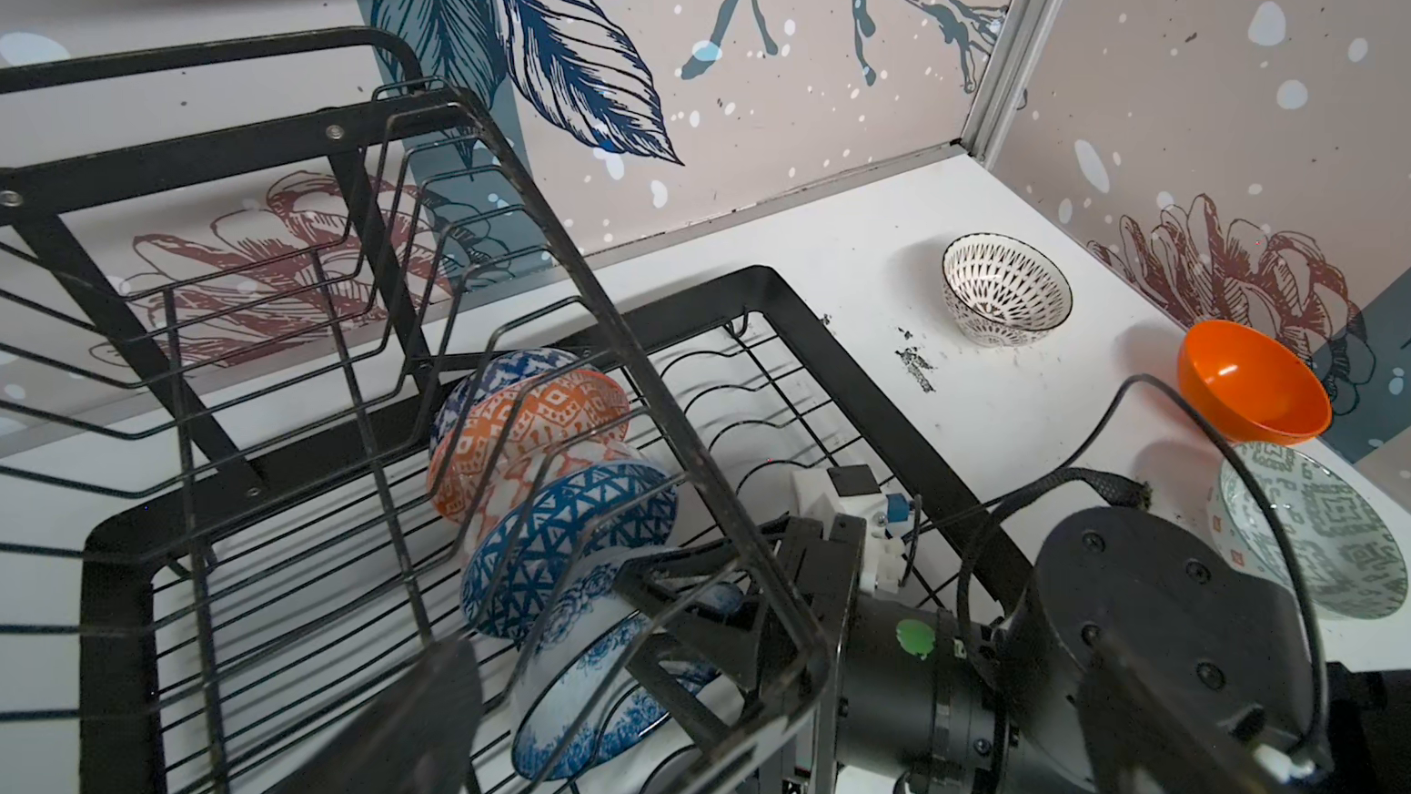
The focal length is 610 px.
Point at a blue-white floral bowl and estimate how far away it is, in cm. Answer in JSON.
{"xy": [593, 626], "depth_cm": 26.4}
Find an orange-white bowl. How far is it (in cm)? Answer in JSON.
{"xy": [1248, 383], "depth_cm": 53.3}
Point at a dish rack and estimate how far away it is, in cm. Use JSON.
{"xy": [133, 524], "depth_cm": 32.5}
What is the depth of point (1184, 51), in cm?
60.4
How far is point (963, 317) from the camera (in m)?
0.530
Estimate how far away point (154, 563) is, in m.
0.336
